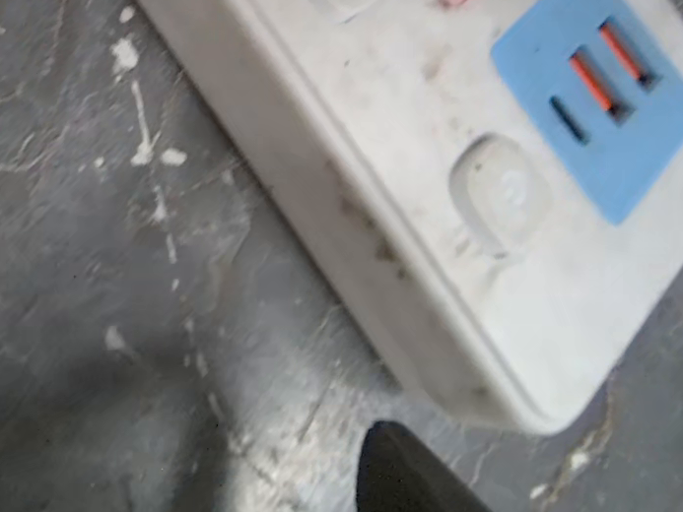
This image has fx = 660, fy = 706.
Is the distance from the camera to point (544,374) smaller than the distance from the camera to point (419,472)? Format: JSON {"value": false}
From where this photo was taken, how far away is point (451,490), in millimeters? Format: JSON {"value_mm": 99}
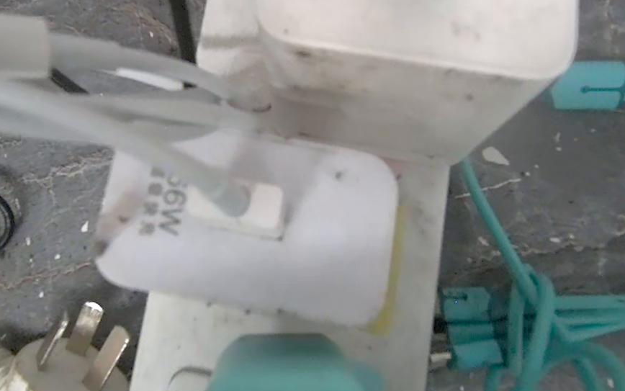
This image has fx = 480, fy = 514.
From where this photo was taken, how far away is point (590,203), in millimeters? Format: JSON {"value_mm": 164}
